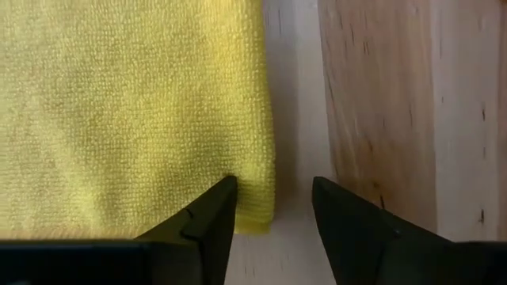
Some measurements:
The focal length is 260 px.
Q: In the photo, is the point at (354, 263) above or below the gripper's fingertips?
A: below
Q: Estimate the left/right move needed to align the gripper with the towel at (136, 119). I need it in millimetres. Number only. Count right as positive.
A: -59
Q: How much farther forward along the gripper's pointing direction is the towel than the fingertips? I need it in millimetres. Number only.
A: 7
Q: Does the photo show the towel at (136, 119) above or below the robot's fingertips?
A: above
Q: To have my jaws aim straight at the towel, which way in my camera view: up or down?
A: up
